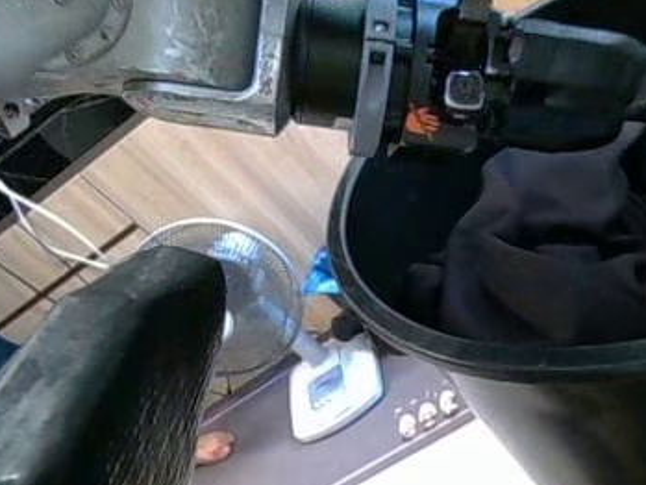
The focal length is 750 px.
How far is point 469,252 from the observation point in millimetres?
329

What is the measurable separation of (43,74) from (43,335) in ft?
0.64

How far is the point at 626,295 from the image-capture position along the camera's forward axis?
30.8 cm

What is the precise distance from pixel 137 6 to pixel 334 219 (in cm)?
11.2

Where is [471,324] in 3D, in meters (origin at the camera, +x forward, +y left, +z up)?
(0.322, -0.065, -0.037)

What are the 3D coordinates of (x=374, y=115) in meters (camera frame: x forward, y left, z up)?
(0.276, -0.019, 0.046)

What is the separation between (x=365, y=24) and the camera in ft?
0.85

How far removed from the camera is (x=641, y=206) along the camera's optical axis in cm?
34.1

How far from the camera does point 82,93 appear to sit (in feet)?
0.86

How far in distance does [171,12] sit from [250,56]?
28 mm

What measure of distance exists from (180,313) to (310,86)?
0.661ft

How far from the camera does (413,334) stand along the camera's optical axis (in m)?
0.25

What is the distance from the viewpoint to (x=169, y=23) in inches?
9.94

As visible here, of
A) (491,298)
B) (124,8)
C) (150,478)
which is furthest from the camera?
(491,298)

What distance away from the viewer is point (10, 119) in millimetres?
251

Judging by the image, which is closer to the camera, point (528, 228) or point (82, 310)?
point (82, 310)

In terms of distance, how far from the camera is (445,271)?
0.34 meters

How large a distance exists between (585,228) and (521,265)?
0.129ft

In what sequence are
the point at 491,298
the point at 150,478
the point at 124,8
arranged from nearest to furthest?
1. the point at 150,478
2. the point at 124,8
3. the point at 491,298

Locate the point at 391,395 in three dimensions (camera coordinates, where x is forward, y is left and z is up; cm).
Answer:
(143.6, -13.3, -30.0)

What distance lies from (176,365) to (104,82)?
198 millimetres

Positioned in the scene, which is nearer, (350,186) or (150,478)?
(150,478)
